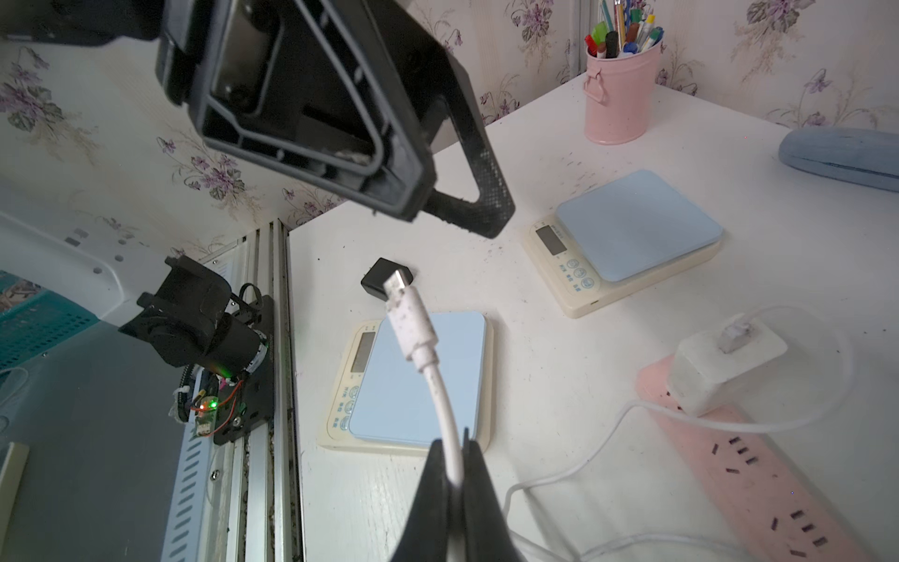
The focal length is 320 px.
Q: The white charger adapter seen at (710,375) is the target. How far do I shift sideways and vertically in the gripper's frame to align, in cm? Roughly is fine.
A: 16 centimetres right, 5 centimetres down
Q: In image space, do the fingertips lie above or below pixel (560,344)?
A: below
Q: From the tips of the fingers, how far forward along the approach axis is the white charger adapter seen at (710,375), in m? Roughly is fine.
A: about 0.09 metres
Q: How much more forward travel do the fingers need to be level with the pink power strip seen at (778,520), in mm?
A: about 49 millimetres
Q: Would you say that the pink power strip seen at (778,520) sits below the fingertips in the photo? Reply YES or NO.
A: YES
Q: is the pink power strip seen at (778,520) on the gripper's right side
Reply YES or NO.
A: YES
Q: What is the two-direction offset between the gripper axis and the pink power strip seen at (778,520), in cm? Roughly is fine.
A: 20 centimetres right, 12 centimetres down
